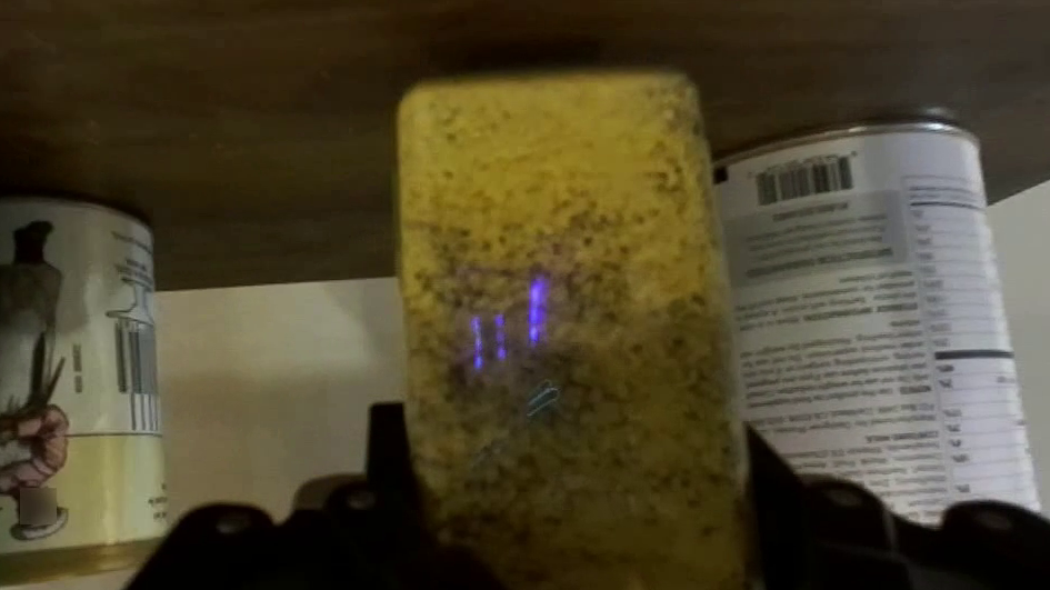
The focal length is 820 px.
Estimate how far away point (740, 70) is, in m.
0.184
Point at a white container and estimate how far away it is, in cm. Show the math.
Position in the image: (78, 445)
Opposite edges: (64, 200), (83, 572)
Span in pixels = √((83 - 64)² + (572 - 200)²) = 372 px
Physical span ≈ 9.7 cm
Distance from the camera = focal length × physical span / span in pixels = 820 × 9.7 / 372 = 21.4 cm
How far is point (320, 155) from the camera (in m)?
0.212
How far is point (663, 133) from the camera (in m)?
0.138
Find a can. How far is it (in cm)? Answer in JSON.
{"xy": [869, 306], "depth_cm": 21.2}
